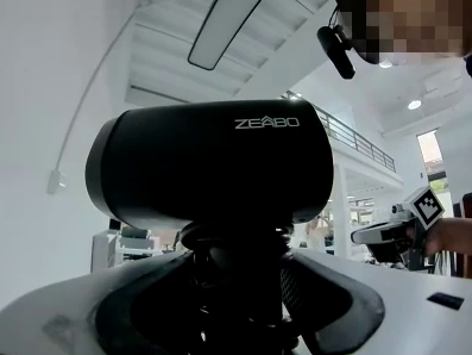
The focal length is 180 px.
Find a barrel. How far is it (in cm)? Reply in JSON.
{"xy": [208, 161], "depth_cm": 9.0}
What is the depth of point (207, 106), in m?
0.101
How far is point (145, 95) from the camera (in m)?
1.717
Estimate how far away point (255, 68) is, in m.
1.453
